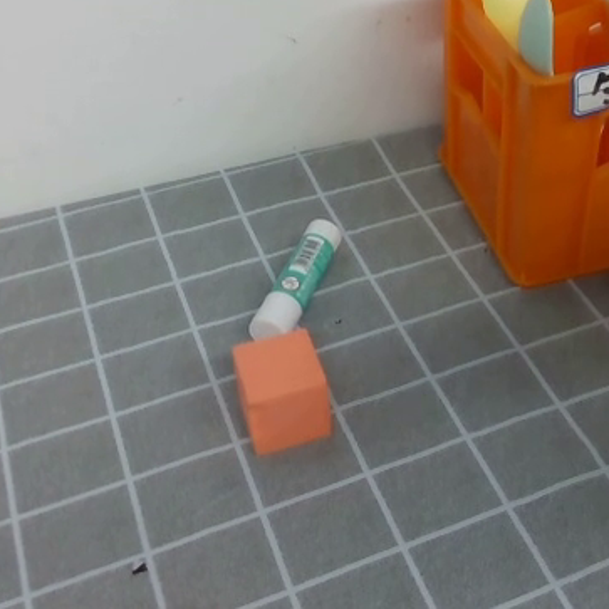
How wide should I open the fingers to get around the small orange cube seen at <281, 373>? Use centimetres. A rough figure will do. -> Approx. 4 cm
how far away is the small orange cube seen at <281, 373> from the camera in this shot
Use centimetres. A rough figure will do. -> Approx. 46 cm
